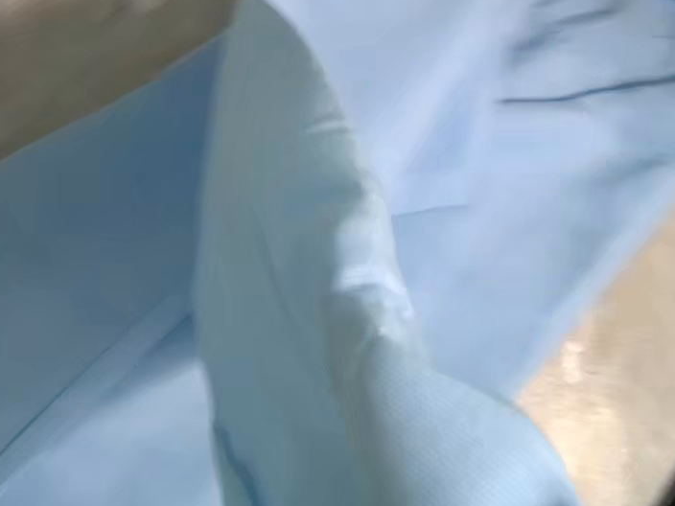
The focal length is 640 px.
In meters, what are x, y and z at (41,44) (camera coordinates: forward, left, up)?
(0.361, 0.157, 0.108)

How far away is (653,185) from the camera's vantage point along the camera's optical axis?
41.3 centimetres

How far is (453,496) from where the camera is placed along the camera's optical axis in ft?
0.277

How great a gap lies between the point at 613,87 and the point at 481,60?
107 mm

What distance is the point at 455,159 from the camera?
1.257 feet

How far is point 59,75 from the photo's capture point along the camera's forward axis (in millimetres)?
360

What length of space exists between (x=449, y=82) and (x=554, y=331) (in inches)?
6.04

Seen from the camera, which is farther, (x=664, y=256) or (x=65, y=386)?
(x=664, y=256)

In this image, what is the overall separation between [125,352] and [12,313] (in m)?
0.052

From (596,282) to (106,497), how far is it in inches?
11.17

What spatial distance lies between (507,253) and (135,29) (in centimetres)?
24.9

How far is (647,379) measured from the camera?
1.271 feet

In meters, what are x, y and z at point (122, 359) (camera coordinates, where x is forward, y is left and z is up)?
(0.310, 0.092, -0.041)

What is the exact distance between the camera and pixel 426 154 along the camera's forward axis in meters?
0.373

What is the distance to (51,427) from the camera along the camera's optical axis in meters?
0.307

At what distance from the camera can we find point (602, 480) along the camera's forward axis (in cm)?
37.0

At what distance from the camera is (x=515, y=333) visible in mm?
376

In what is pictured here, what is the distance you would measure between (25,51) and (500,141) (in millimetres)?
274

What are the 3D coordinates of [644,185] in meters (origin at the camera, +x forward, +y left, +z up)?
(0.411, -0.209, 0.042)

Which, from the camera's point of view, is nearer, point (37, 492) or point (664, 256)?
point (37, 492)
